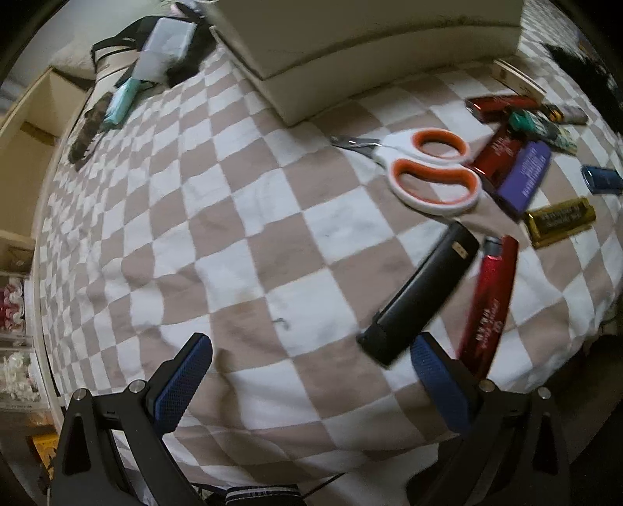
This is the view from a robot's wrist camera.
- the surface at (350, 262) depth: 12.3 centimetres
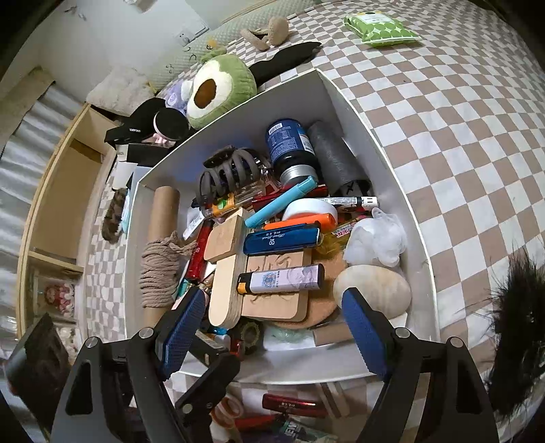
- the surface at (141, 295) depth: 23.4 centimetres
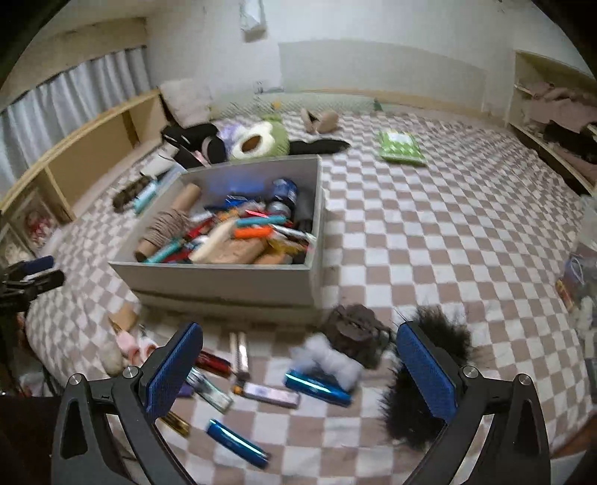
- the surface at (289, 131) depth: 83.6 centimetres
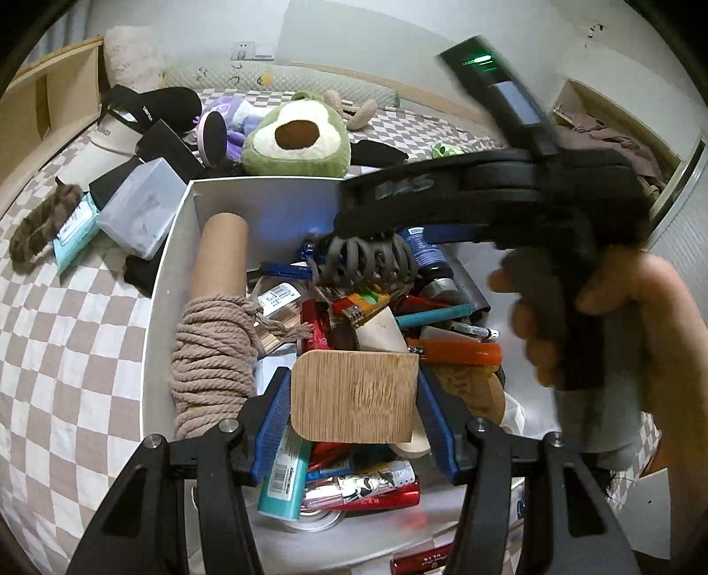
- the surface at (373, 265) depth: 21.6 centimetres
